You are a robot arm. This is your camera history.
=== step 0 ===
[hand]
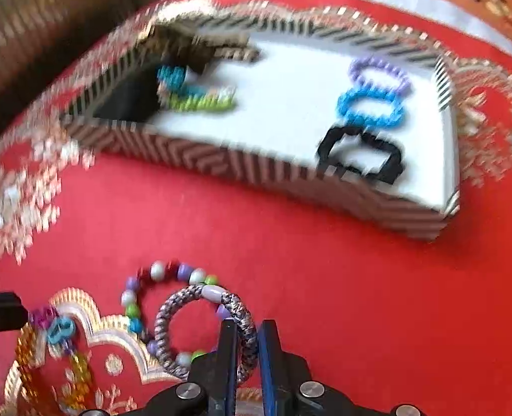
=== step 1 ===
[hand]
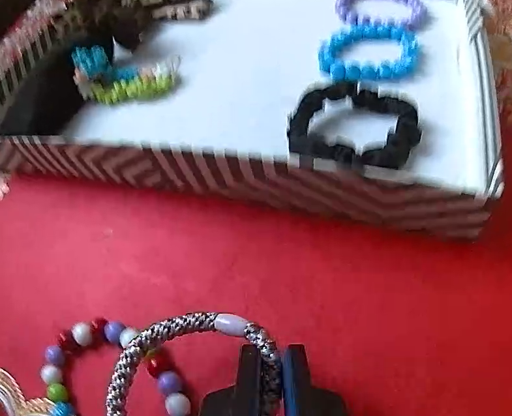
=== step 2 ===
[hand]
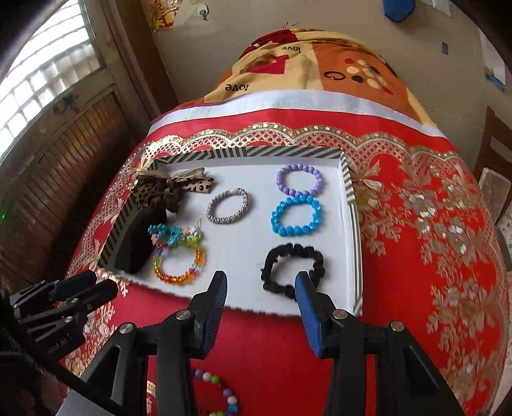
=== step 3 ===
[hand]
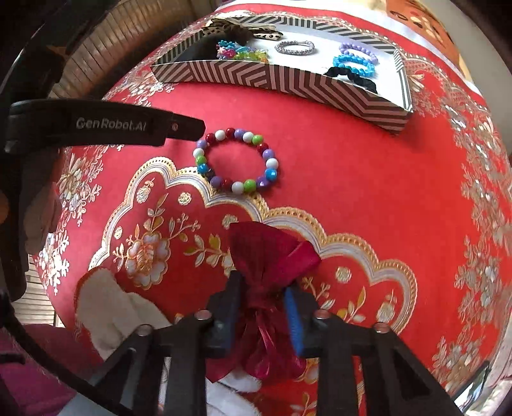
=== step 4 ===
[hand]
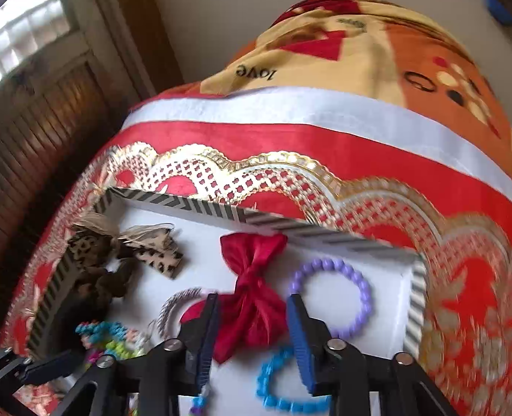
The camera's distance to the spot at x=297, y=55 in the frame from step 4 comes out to 24.9 cm.
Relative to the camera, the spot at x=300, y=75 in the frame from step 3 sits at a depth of 14.0 cm.
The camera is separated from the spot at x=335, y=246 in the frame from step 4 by 16.8 cm.
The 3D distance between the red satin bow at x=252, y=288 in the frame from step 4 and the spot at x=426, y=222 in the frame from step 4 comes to 16.3 cm.
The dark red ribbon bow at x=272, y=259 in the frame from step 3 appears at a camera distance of 10.8 cm.
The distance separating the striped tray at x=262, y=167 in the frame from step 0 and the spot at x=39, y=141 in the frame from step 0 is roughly 27.3 cm.
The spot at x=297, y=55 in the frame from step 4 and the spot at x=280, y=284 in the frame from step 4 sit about 27.2 cm from each other.
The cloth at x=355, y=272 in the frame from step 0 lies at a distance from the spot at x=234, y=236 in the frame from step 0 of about 7.8 cm.
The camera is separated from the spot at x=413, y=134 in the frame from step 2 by 25.3 cm.
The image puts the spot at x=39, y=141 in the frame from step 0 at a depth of 28.6 cm.
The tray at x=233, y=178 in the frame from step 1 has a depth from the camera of 17.2 cm.
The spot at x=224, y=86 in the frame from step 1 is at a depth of 24.0 cm.
